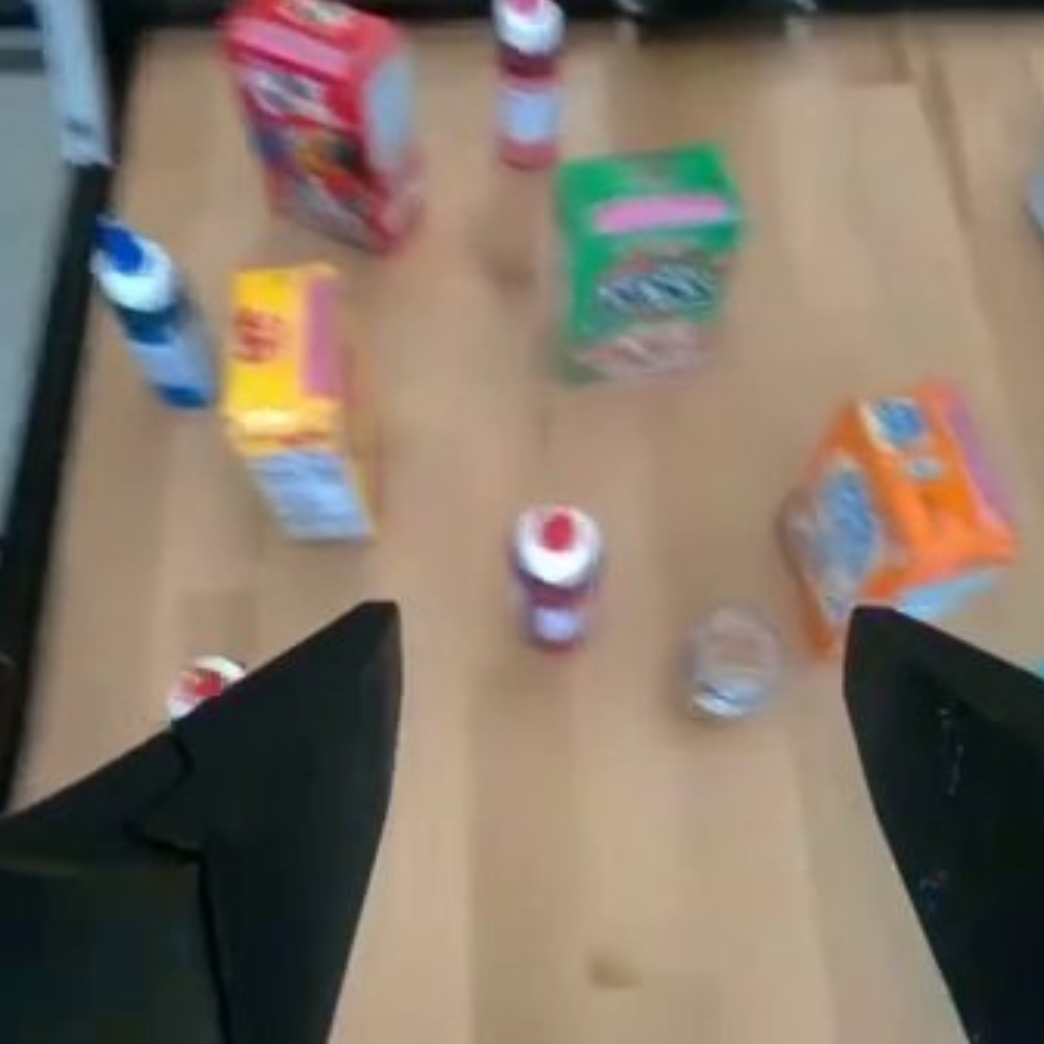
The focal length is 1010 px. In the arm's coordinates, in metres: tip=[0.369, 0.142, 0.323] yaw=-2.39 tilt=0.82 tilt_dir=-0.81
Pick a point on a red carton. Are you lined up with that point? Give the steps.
Red carton: pixel (318, 60)
Where the gripper would land, going straight down: (571, 895)
Offset right in the image: about -0.110 m
Offset up in the image: about 0.332 m
Image right, in the arm's axes = (cos(yaw), sin(yaw)) = (cos(-2.39), sin(-2.39)) = (-0.731, -0.683)
Image up, in the arm's axes = (-sin(yaw), cos(yaw)) = (0.683, -0.731)
Move = offset right * image right + offset up * image up = -0.110 * (-0.731, -0.683) + 0.332 * (0.683, -0.731) = (0.307, -0.168) m
Target = tip + move = (0.369, 0.142) + (0.307, -0.168) = (0.676, -0.026) m
Length of the move = sqrt(0.307^2 + (-0.168)^2) = 0.350 m
Lined up (within 0.02 m)? 0.350 >= 0.02, so no
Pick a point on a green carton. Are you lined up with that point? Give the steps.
Green carton: pixel (650, 209)
Where the gripper would land, going straight down: (571, 895)
Offset right in the image: about 0.033 m
Offset up in the image: about 0.249 m
Image right, in the arm's axes = (cos(yaw), sin(yaw)) = (cos(-2.39), sin(-2.39)) = (-0.731, -0.683)
Image up, in the arm's axes = (-sin(yaw), cos(yaw)) = (0.683, -0.731)
Move = offset right * image right + offset up * image up = 0.033 * (-0.731, -0.683) + 0.249 * (0.683, -0.731) = (0.146, -0.205) m
Target = tip + move = (0.369, 0.142) + (0.146, -0.205) = (0.515, -0.063) m
Length of the move = sqrt(0.146^2 + (-0.205)^2) = 0.252 m
Lined up (within 0.02 m)? 0.252 >= 0.02, so no
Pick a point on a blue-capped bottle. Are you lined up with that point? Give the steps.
Blue-capped bottle: pixel (141, 278)
Where the gripper would land, going straight down: (571, 895)
Offset right in the image: about -0.181 m
Offset up in the image: about 0.234 m
Image right, in the arm's axes = (cos(yaw), sin(yaw)) = (cos(-2.39), sin(-2.39)) = (-0.731, -0.683)
Image up, in the arm's axes = (-sin(yaw), cos(yaw)) = (0.683, -0.731)
Move = offset right * image right + offset up * image up = -0.181 * (-0.731, -0.683) + 0.234 * (0.683, -0.731) = (0.292, -0.047) m
Target = tip + move = (0.369, 0.142) + (0.292, -0.047) = (0.661, 0.095) m
Length of the move = sqrt(0.292^2 + (-0.047)^2) = 0.296 m
Lined up (within 0.02 m)? 0.296 >= 0.02, so no
